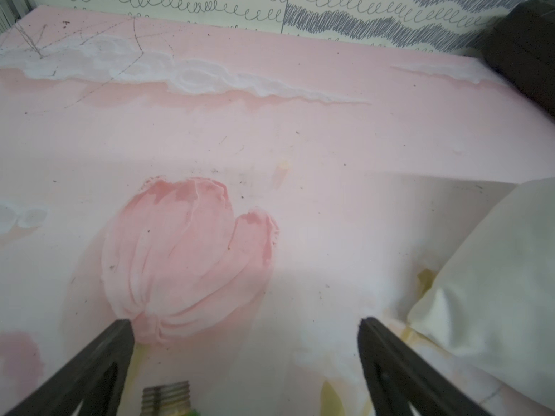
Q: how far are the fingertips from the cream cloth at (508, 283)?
About 134 millimeters straight-line.
